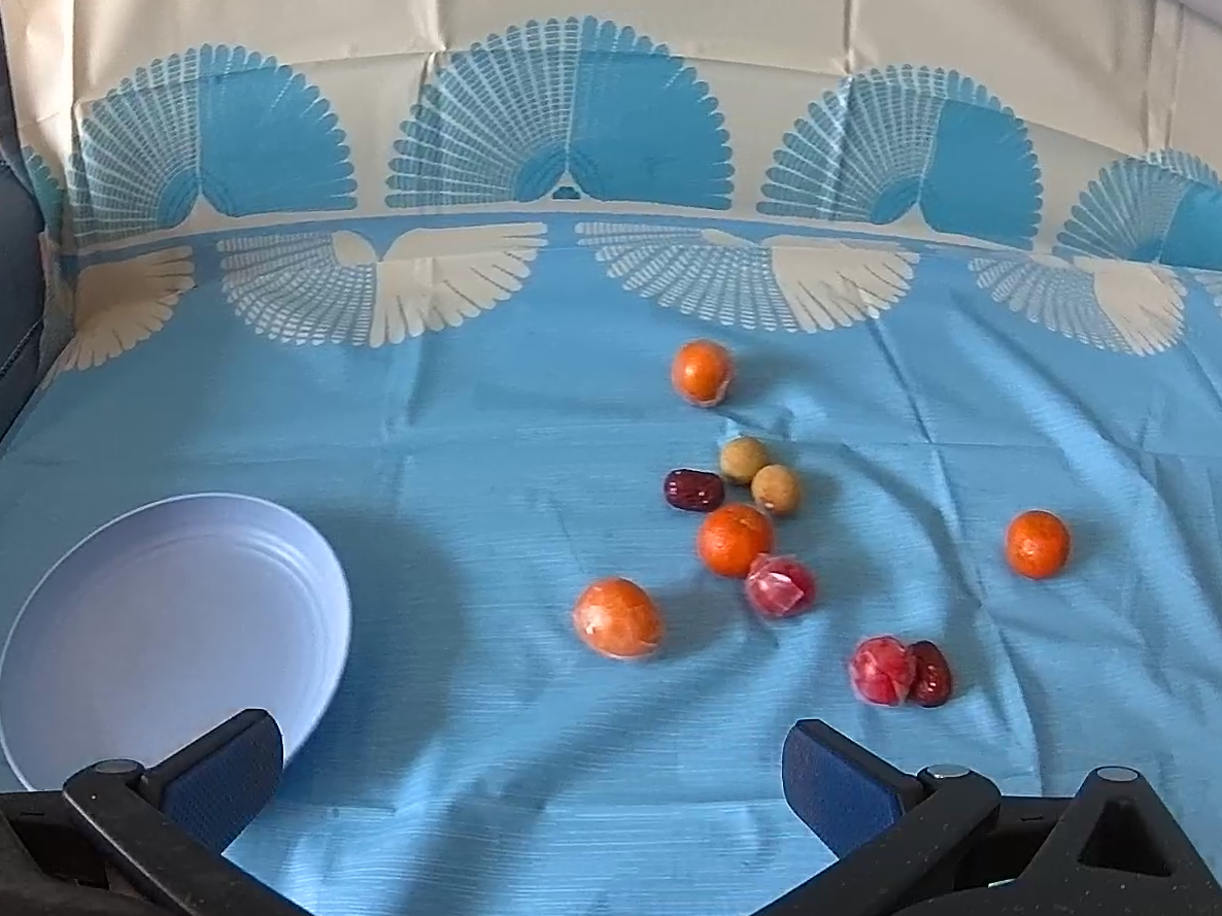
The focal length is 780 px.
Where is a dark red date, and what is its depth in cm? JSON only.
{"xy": [690, 489], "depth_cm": 39.6}
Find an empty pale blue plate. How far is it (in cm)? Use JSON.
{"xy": [170, 634], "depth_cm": 36.2}
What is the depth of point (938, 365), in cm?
46.2
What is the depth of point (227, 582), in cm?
38.2
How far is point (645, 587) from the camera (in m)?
0.374
